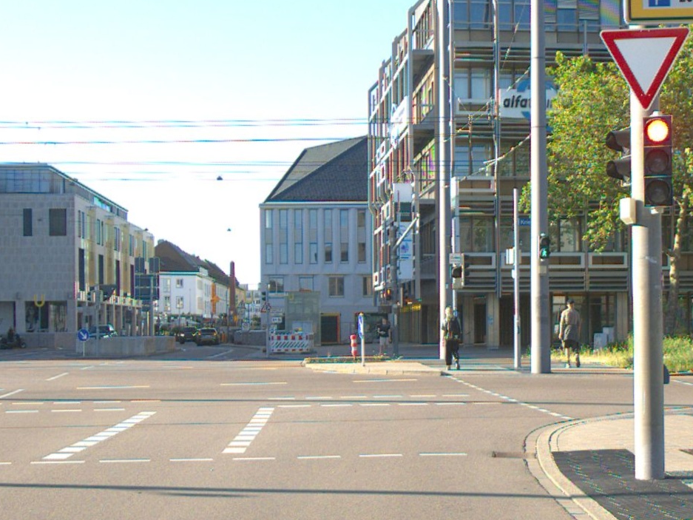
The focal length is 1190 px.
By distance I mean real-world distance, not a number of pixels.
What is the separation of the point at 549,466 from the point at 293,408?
26.2ft

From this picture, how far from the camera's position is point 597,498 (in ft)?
32.9

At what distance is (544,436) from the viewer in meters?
15.2

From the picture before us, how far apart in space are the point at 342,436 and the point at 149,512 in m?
6.05

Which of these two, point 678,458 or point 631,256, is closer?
point 678,458

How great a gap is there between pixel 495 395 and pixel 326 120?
13624mm

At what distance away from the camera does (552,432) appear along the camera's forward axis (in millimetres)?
15500

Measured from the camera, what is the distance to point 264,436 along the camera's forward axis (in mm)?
15327

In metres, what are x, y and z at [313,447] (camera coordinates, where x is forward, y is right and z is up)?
(13.98, -0.38, -2.09)

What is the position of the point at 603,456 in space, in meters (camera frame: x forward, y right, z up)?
(13.08, 2.86, -2.08)

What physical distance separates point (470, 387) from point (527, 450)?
36.5ft

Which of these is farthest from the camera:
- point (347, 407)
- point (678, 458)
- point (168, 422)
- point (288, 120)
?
point (288, 120)

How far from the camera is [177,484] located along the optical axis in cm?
1081

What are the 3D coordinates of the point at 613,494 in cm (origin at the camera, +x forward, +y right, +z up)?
(1013, 230, -193)

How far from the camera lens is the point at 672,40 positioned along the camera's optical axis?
1116cm

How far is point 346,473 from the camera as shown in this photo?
1164 cm

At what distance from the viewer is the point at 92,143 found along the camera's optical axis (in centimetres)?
3705

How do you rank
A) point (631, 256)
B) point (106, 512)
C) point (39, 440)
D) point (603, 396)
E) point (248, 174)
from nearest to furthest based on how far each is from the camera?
point (106, 512)
point (39, 440)
point (603, 396)
point (248, 174)
point (631, 256)

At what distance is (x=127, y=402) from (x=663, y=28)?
519 inches

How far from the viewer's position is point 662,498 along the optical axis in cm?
988

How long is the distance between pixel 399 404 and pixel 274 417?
2949 millimetres

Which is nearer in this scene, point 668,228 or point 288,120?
point 288,120

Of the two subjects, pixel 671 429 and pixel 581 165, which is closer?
pixel 671 429
